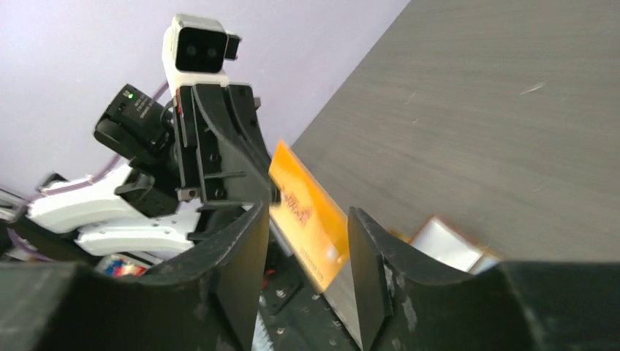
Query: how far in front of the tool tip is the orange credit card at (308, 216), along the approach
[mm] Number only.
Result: 20
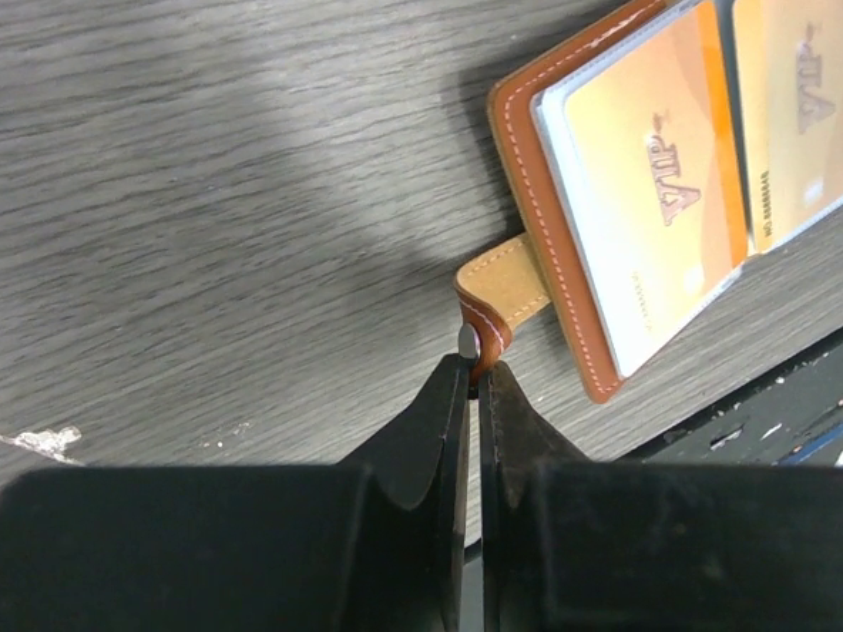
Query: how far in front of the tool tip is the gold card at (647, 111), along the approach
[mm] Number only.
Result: 53
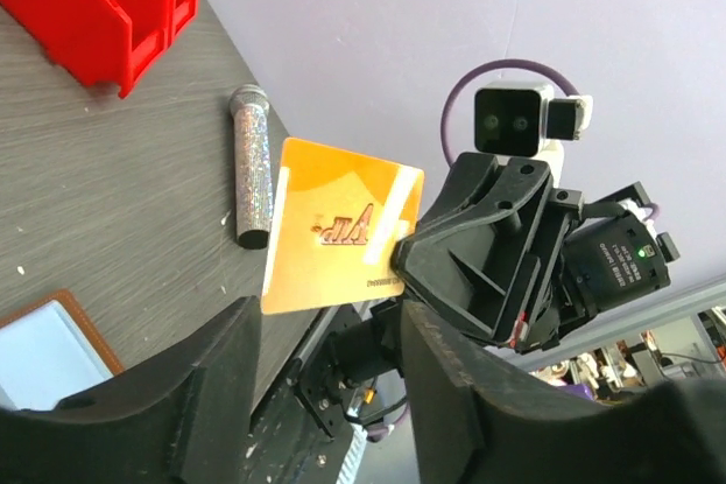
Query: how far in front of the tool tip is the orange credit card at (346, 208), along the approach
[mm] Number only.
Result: 42
